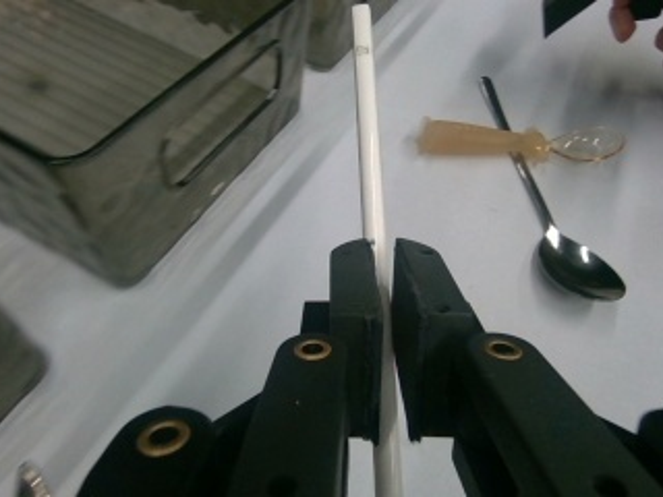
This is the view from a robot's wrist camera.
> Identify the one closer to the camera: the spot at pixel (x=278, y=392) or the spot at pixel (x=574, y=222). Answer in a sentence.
Comparing the spot at pixel (x=278, y=392) with the spot at pixel (x=574, y=222), the nearer to the camera is the spot at pixel (x=278, y=392).
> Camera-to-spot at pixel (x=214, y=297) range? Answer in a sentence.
The estimated depth of the spot at pixel (x=214, y=297) from the camera is 196 millimeters.
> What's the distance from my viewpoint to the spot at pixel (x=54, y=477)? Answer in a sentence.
The spot at pixel (x=54, y=477) is at a depth of 152 millimeters.
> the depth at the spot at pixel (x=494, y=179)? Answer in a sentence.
From where the picture was taken, the spot at pixel (x=494, y=179) is about 261 millimeters away.
